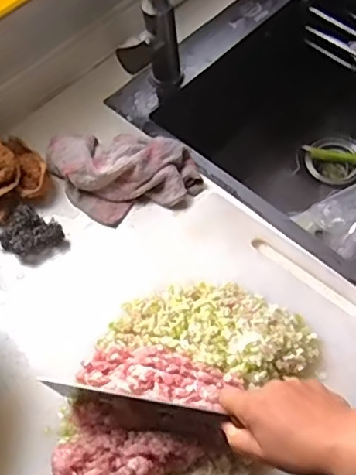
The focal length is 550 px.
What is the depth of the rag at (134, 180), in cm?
76.2
